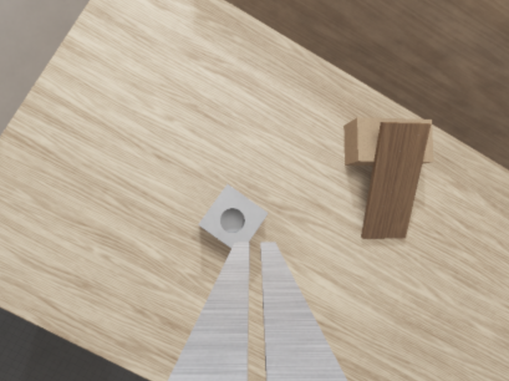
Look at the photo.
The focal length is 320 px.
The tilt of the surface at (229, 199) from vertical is 90 degrees.
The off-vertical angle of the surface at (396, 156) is 67 degrees.
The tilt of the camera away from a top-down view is 8 degrees.
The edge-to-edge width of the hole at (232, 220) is 1.4 in.
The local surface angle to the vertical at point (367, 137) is 90 degrees.
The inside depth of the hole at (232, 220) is 0.8 in.
